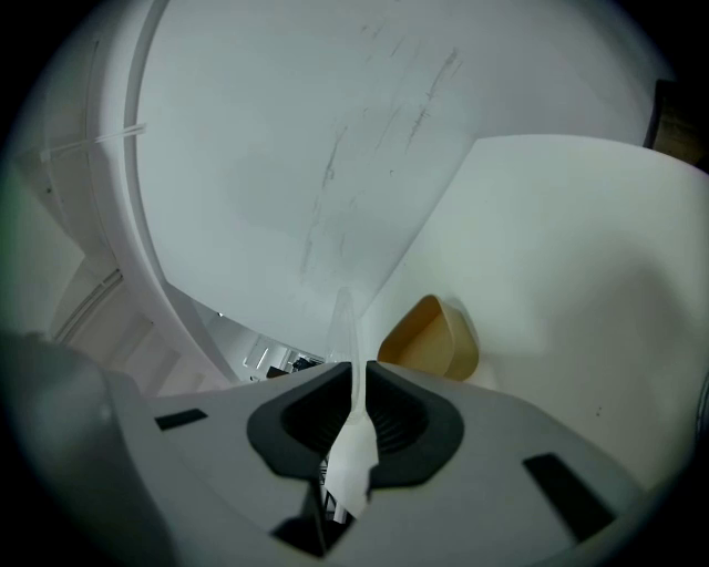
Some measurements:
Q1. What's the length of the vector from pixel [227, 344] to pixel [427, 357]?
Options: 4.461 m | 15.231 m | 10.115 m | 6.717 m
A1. 4.461 m

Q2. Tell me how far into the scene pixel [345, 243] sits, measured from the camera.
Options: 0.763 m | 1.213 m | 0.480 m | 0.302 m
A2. 0.480 m

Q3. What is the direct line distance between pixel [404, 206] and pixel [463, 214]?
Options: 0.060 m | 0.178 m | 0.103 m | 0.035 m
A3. 0.178 m

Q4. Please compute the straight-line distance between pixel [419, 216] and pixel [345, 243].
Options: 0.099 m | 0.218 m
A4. 0.218 m

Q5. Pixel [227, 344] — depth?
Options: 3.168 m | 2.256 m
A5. 3.168 m

